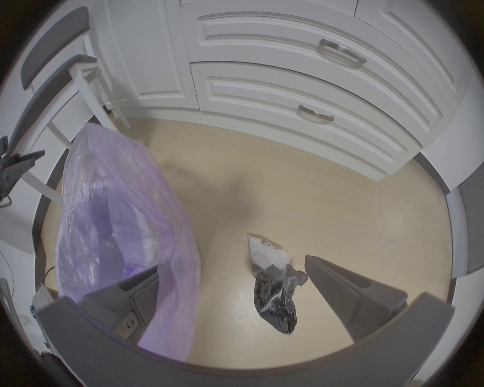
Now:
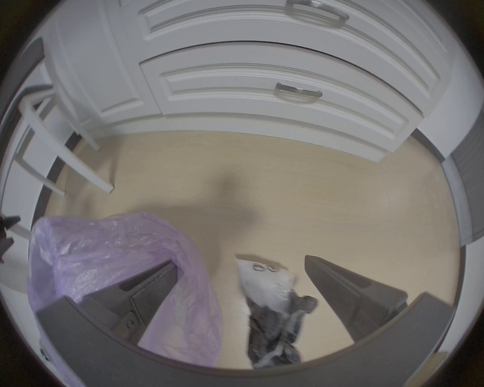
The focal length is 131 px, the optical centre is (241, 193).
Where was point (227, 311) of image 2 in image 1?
[232, 279]
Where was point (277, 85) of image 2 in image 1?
[300, 106]
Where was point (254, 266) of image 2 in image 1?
[262, 241]
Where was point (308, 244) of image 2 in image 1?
[304, 235]
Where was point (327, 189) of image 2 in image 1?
[327, 196]
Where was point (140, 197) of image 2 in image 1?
[170, 176]
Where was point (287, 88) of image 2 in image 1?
[307, 110]
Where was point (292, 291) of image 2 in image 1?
[289, 264]
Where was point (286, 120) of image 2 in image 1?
[303, 134]
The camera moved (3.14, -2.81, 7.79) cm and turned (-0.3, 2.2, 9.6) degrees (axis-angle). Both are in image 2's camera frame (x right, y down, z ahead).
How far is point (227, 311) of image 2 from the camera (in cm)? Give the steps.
Match in image 1: (232, 279)
Lens distortion: too large to triangulate
Depth by eye ≈ 20.8 cm
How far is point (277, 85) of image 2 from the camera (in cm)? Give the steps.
Match in image 1: (300, 106)
Lens distortion: too large to triangulate
Depth by eye ≈ 23.6 cm
